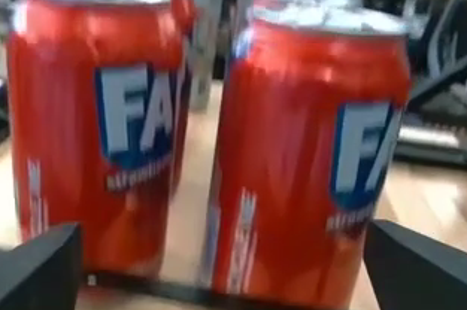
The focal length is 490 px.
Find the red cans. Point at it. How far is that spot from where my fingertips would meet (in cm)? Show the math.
Where the fingertips would meet: pixel (229, 244), depth ≈ 11.0 cm
Red cans: pixel (303, 157), depth ≈ 15.6 cm
Ahead = object depth − fingertip depth = 15.6 − 11.0 = 4.6 cm
Right of the fingertips ≈ 2.8 cm
Down from the fingertips ≈ -2.0 cm
Straight-line distance = √(ahead² + right² + down²) = √(4.6² + 2.8² + (-2.0)²) = 5.7 cm
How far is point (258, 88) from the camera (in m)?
0.156
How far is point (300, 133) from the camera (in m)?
0.153
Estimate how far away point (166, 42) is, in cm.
17.1
